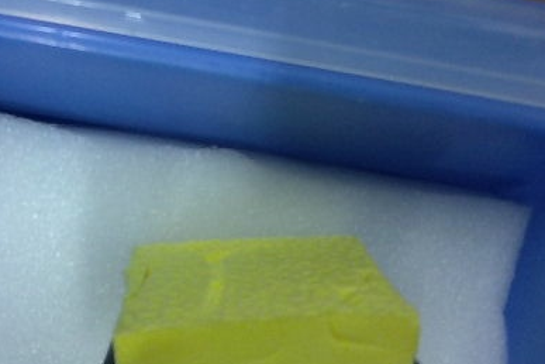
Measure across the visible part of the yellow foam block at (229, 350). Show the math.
Physical span ≈ 5.6 cm
Endpoints: (114, 350), (414, 350)
Span in the image = 414 − 114 = 300 px
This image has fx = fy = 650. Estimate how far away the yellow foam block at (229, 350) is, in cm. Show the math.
Depth = focal length × physical span ÷ span in the image = 650 × 5.6 ÷ 300 = 12.1 cm
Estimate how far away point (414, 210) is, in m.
0.183
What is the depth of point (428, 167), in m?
0.179
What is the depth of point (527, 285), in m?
0.179
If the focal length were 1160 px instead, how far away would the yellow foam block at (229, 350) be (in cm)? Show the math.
Depth = focal length × physical span ÷ span in the image = 1160 × 5.6 ÷ 300 = 21.7 cm
